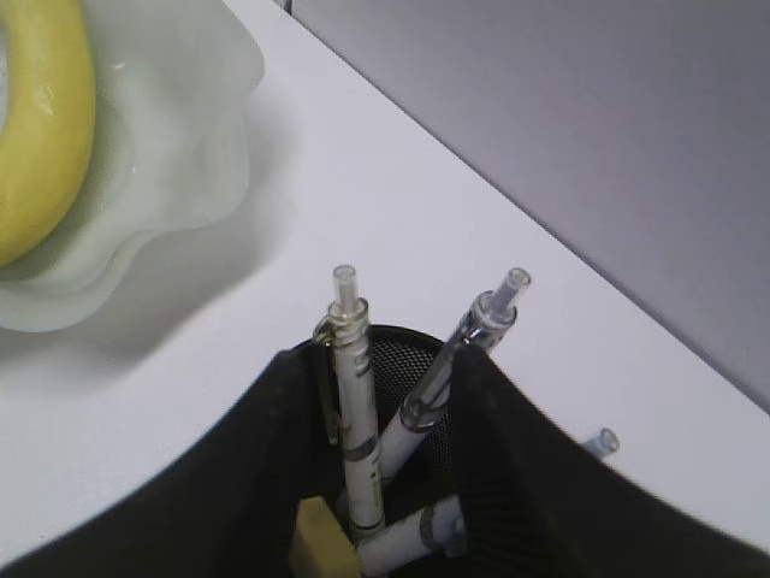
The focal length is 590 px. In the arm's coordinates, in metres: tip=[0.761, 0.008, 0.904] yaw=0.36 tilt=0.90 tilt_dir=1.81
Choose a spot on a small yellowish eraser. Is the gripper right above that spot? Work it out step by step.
Small yellowish eraser: pixel (321, 553)
Spot straight below the gripper: (357, 430)
Offset right in the picture ≈ -0.006 m
Offset up in the picture ≈ -0.029 m
Picture right, in the arm's axes = (cos(yaw), sin(yaw)) = (cos(0.36), sin(0.36)) = (0.936, 0.352)
Picture up, in the arm's axes = (-sin(yaw), cos(yaw)) = (-0.352, 0.936)
Move = offset right × picture right + offset up × picture up = -0.006 × (0.936, 0.352) + (-0.029) × (-0.352, 0.936) = (0.005, -0.029) m
Goal = tip + move = (0.761, 0.008) + (0.005, -0.029) = (0.766, -0.021) m
Distance to move = √(0.005² + (-0.029)²) = 0.029 m
Lined up (within 0.02 m)? 0.029 ≥ 0.02, so no
